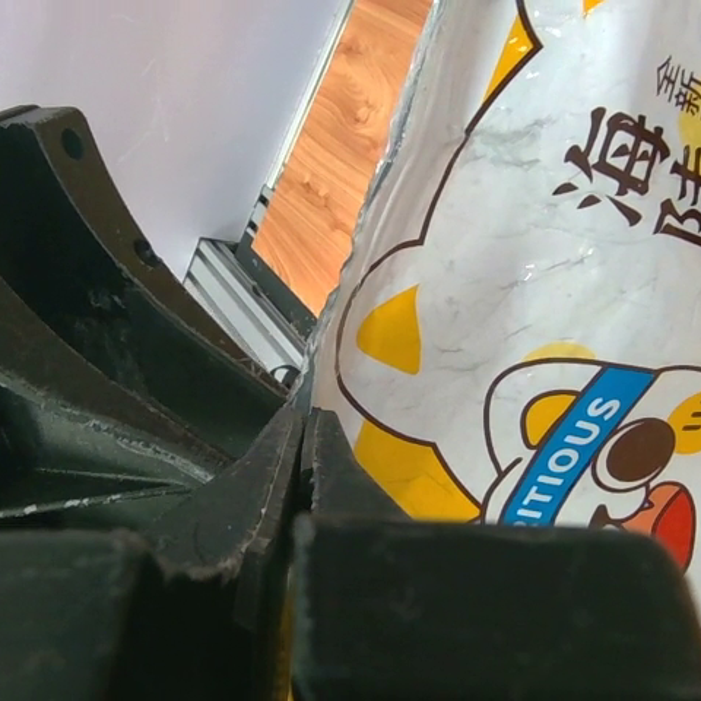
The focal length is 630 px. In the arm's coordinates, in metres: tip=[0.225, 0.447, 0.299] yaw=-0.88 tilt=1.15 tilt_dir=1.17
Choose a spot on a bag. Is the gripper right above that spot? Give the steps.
Bag: at (631, 342)
Spot straight below the gripper: (403, 416)
Offset right in the image ≈ 0.046 m
Offset up in the image ≈ 0.020 m
Image right, in the arm's axes = (cos(yaw), sin(yaw)) = (cos(-0.88), sin(-0.88)) = (0.637, -0.771)
Image up, in the arm's axes = (-sin(yaw), cos(yaw)) = (0.771, 0.637)
Move = offset right · image right + offset up · image up = 0.046 · (0.637, -0.771) + 0.020 · (0.771, 0.637) = (0.045, -0.023) m
Goal = tip + move = (0.225, 0.447) + (0.045, -0.023) = (0.270, 0.424) m
Length of the move = √(0.045² + (-0.023)²) = 0.051 m
Lined up (within 0.02 m)? 0.051 ≥ 0.02, so no
